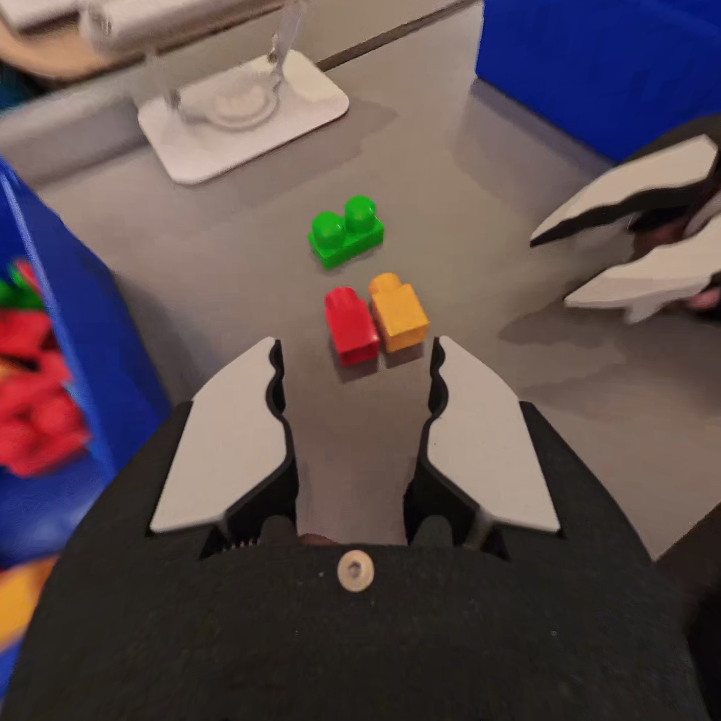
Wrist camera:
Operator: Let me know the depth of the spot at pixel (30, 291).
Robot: Approx. 252 mm.
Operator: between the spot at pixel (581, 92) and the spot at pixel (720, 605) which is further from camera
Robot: The spot at pixel (581, 92).
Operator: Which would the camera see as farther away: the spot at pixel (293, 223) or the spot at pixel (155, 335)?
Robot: The spot at pixel (293, 223).
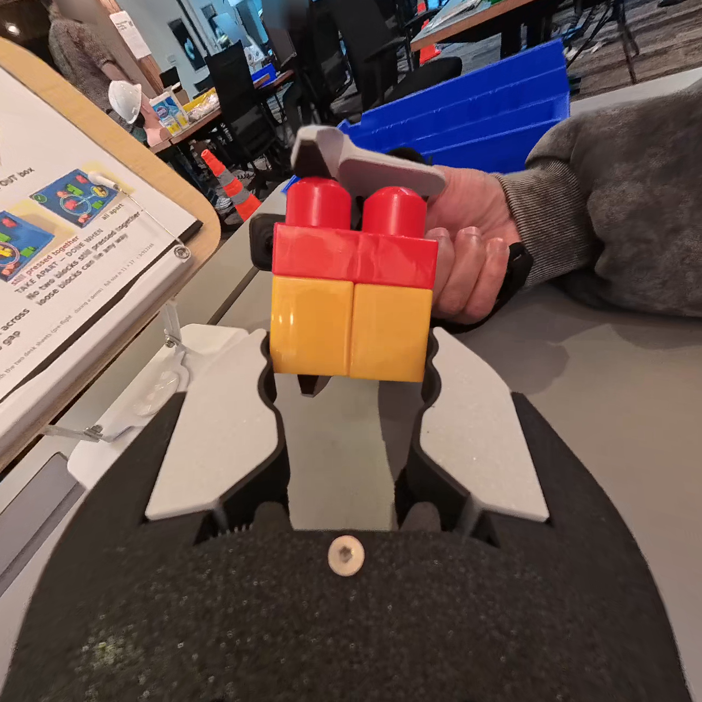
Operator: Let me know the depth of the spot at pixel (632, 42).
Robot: Approx. 1831 mm.
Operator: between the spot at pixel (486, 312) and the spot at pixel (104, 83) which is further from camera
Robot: The spot at pixel (104, 83).
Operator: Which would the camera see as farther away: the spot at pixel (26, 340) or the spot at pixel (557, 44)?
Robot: The spot at pixel (557, 44).
